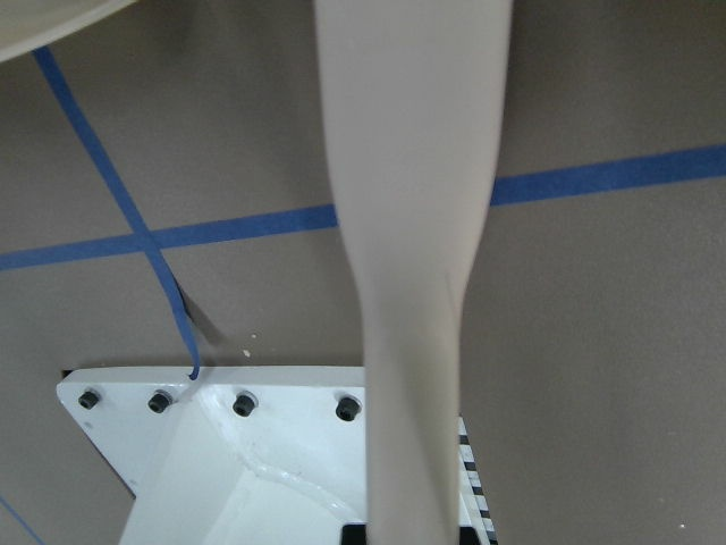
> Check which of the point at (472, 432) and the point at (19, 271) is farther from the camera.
the point at (19, 271)
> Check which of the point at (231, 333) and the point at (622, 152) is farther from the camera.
the point at (231, 333)
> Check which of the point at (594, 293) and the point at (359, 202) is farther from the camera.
the point at (594, 293)
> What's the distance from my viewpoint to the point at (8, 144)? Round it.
25 centimetres
